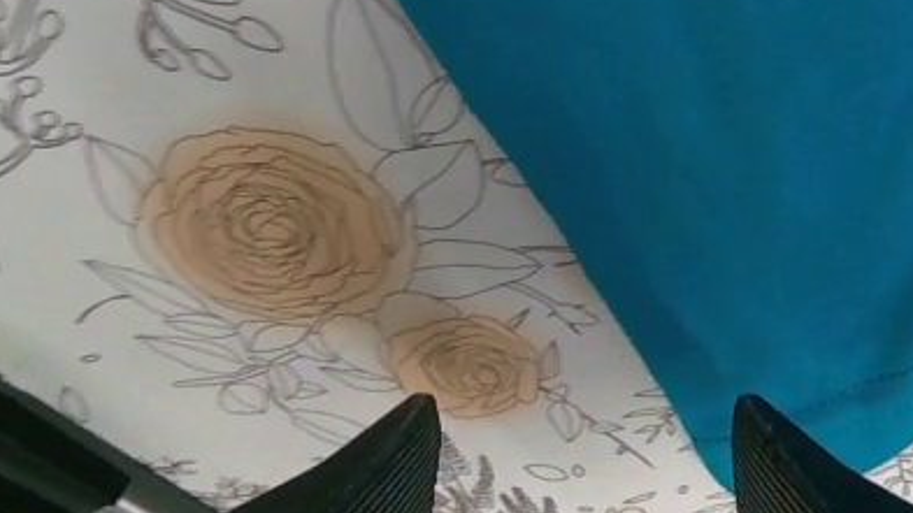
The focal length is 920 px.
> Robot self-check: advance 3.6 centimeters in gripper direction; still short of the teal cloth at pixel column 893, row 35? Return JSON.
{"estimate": false}
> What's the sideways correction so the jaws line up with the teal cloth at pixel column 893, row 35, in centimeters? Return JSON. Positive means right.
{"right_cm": 4.0}
